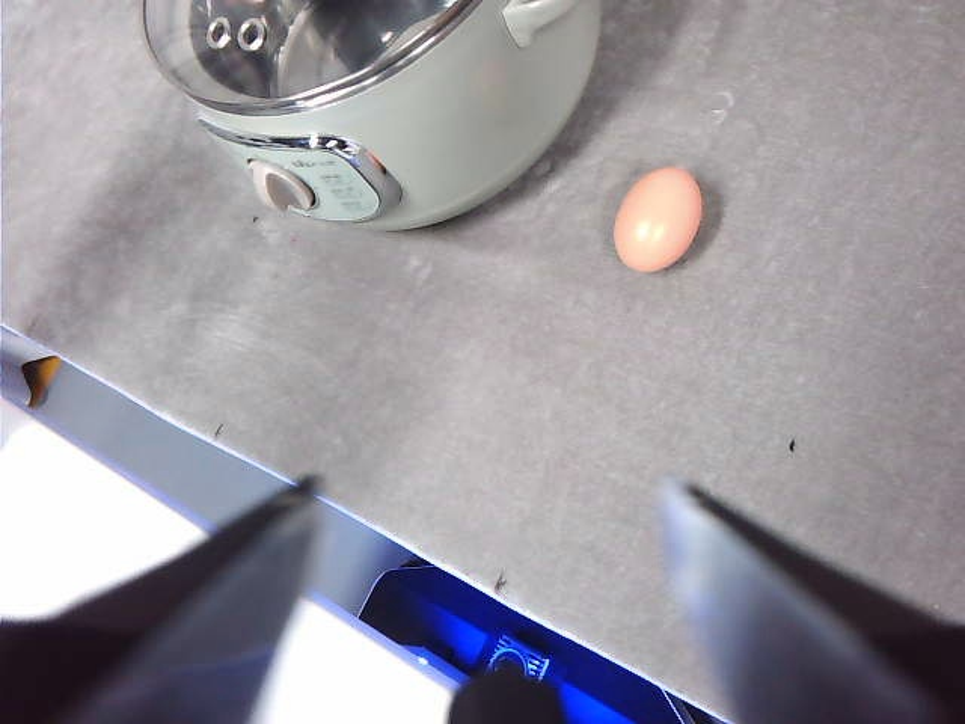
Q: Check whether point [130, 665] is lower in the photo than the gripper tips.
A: yes
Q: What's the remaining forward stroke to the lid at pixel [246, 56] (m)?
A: 0.342 m
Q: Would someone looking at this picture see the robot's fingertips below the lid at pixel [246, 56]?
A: yes
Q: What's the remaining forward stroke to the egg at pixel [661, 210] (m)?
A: 0.247 m
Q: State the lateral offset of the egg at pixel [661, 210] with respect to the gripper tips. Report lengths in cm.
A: right: 8.8 cm
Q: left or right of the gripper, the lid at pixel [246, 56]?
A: left
